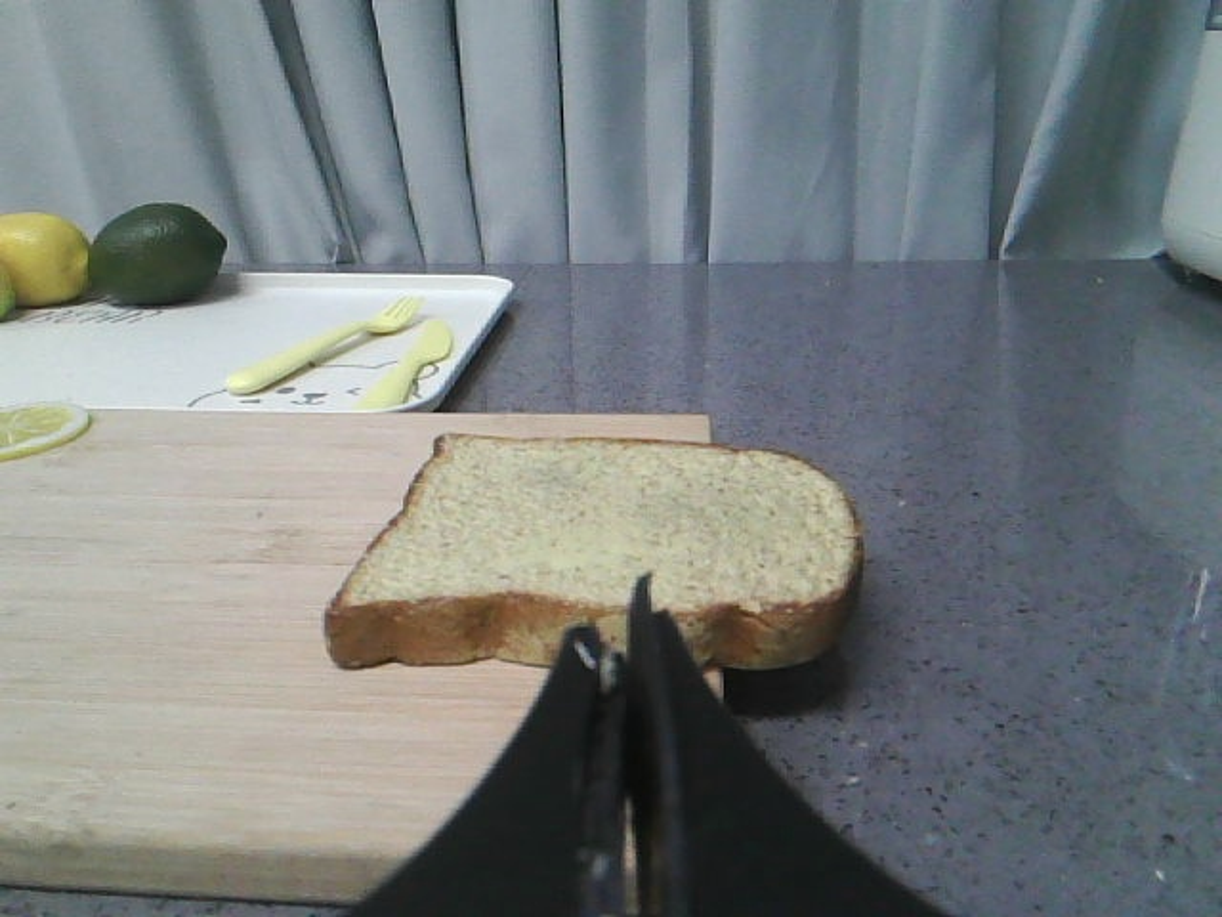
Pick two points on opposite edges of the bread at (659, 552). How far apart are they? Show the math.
True size ≈ 14.1 cm
Opposite edges: (366, 550), (862, 555)
Size in the image = √((862 − 366)² + (555 − 550)²) = 496 px
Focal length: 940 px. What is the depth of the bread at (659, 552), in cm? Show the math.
Depth = focal length × true size / size in the image = 940 × 14.1 / 496 = 26.7 cm
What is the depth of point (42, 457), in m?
0.379
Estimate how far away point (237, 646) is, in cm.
26.0
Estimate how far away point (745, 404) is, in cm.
46.7
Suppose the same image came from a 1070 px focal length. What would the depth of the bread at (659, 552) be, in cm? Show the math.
Depth = focal length × true size / size in the image = 1070 × 14.1 / 496 = 30.4 cm
